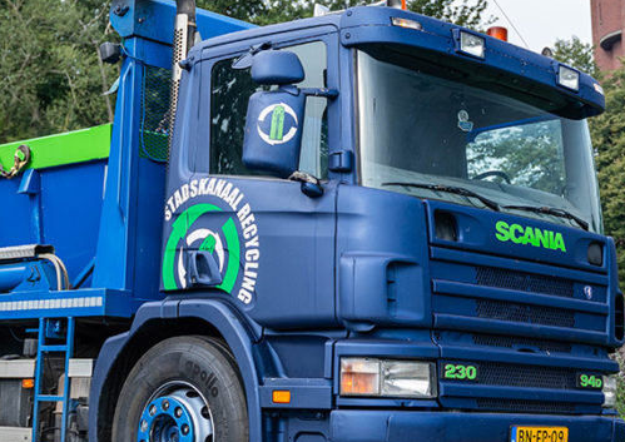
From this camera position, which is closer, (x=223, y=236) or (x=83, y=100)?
(x=223, y=236)

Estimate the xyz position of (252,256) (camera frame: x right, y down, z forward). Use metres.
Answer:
(-0.33, 0.19, 6.68)

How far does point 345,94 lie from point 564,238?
5.25 ft

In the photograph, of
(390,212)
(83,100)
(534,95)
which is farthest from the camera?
(83,100)

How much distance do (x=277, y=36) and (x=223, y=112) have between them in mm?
574

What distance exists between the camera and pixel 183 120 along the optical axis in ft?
24.3

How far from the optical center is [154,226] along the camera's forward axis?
7.53m

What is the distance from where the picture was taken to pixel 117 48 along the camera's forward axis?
308 inches

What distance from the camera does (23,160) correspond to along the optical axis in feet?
28.1

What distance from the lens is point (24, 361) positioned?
26.2 feet

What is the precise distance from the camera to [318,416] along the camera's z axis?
6.28m

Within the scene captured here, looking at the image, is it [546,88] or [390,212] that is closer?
[390,212]

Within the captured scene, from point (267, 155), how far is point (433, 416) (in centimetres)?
160

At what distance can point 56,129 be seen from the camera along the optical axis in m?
31.9

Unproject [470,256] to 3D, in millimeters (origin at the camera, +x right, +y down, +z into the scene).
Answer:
(836, 185, 6424)

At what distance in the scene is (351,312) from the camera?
6.18 m

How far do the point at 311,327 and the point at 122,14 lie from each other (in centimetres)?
265

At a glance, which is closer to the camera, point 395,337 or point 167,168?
point 395,337

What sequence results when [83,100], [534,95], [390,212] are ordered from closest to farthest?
[390,212]
[534,95]
[83,100]

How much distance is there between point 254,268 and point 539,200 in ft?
5.72

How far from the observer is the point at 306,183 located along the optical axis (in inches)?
253

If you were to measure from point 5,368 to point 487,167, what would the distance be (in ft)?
11.5

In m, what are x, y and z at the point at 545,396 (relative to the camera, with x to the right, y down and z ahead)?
(1.30, 0.98, 6.81)
